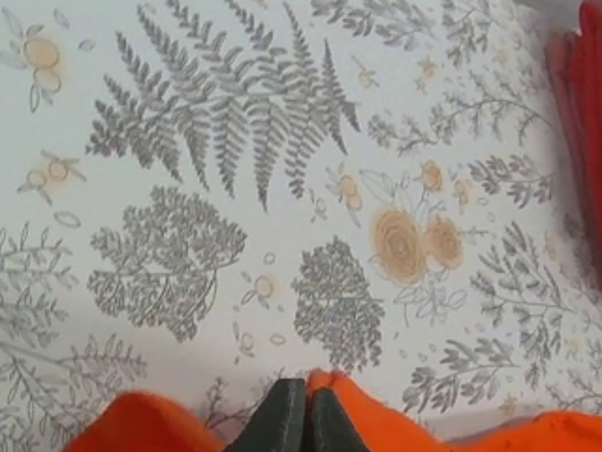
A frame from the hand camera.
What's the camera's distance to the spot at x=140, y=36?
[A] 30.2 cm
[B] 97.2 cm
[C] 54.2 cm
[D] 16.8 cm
[A] 30.2 cm
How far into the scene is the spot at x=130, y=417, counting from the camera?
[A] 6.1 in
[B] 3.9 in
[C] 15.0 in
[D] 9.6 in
[D] 9.6 in
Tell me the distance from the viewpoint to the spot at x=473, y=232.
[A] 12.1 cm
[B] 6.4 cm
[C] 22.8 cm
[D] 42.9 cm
[D] 42.9 cm
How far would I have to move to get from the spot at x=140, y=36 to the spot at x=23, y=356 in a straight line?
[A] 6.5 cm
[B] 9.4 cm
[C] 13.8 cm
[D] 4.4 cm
[C] 13.8 cm
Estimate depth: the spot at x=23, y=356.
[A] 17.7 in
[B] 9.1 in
[B] 9.1 in
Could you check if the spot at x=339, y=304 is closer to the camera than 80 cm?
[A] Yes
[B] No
[A] Yes
